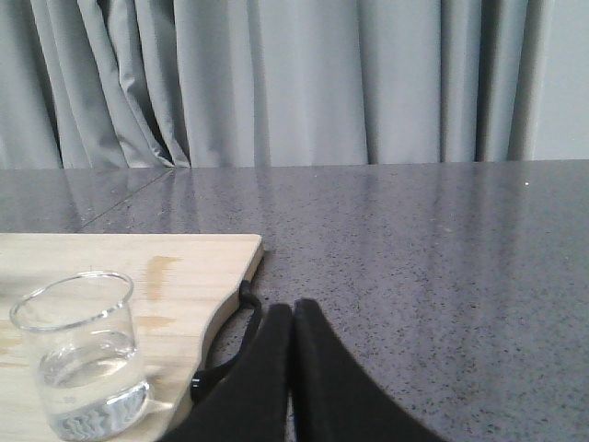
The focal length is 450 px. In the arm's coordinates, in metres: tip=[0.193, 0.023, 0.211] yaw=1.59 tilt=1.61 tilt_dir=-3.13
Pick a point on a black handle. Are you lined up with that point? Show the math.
Black handle: pixel (211, 377)
Spot straight below the gripper: below the image
Gap right in the image: about -0.051 m
Gap up in the image: about 0.103 m
Image right, in the arm's axes = (cos(yaw), sin(yaw)) = (cos(1.59), sin(1.59)) = (-0.019, 1.000)
Image up, in the arm's axes = (-sin(yaw), cos(yaw)) = (-1.000, -0.019)
Move = gap right * image right + gap up * image up = -0.051 * (-0.019, 1.000) + 0.103 * (-1.000, -0.019) = (-0.102, -0.053) m
New position = tip + move = (0.193, 0.023) + (-0.102, -0.053) = (0.091, -0.030) m
Distance to move = sqrt((-0.102)^2 + (-0.053)^2) = 0.115 m
Lined up (within 0.02 m)? 0.115 >= 0.02, so no
